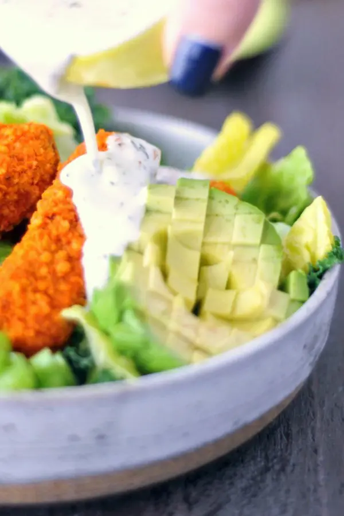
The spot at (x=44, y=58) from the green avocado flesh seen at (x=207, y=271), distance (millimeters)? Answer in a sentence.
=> They're about 101mm apart.
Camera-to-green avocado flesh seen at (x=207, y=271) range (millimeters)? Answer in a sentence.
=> I'd estimate 355mm.
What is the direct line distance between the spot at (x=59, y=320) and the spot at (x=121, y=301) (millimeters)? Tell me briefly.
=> About 28mm, straight-line.
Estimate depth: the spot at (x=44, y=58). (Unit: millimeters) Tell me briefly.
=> Roughly 339mm.
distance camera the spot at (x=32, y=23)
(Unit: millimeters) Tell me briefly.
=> Roughly 342mm.
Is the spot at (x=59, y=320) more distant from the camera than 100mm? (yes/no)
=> yes
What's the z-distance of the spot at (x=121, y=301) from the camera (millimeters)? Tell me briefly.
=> Somewhere near 339mm.
